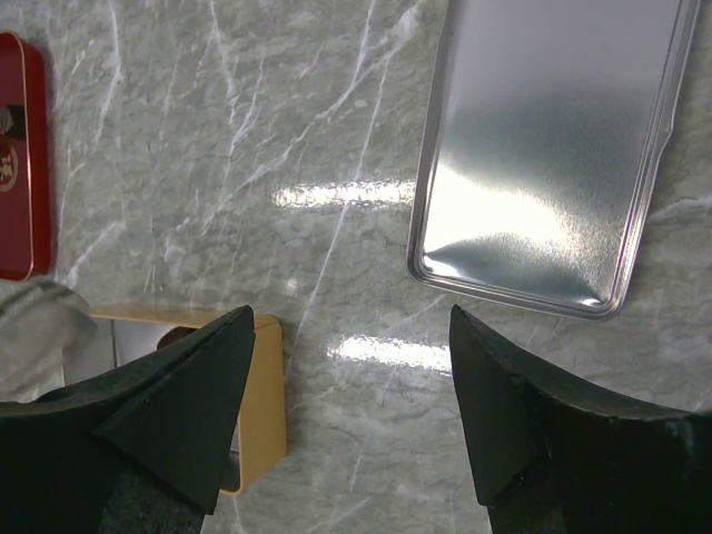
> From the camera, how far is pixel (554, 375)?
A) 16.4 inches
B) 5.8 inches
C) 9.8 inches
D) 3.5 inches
D) 3.5 inches
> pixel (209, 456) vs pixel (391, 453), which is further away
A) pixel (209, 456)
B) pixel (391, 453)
B) pixel (391, 453)
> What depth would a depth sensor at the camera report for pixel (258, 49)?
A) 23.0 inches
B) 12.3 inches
B) 12.3 inches
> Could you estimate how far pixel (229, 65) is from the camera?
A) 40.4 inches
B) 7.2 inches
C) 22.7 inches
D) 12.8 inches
D) 12.8 inches
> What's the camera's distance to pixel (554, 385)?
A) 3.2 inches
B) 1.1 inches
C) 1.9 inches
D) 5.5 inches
A) 3.2 inches
